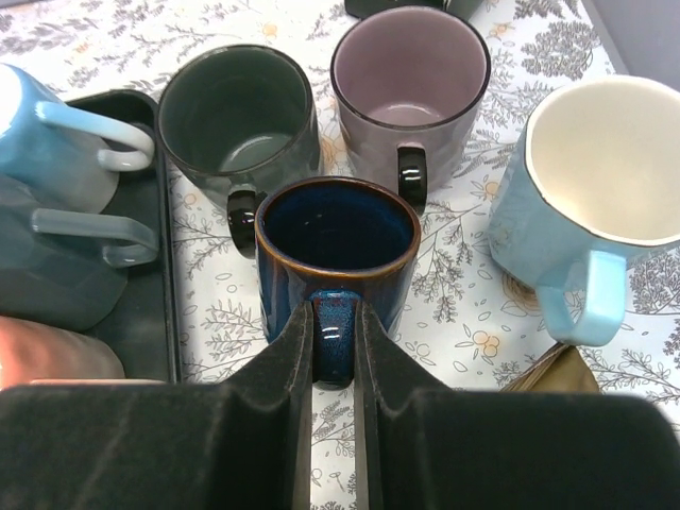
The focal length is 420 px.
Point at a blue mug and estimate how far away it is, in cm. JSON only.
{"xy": [587, 202], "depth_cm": 22.8}
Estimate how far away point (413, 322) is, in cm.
26.8
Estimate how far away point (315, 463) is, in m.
0.25
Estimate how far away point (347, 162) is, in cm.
30.3
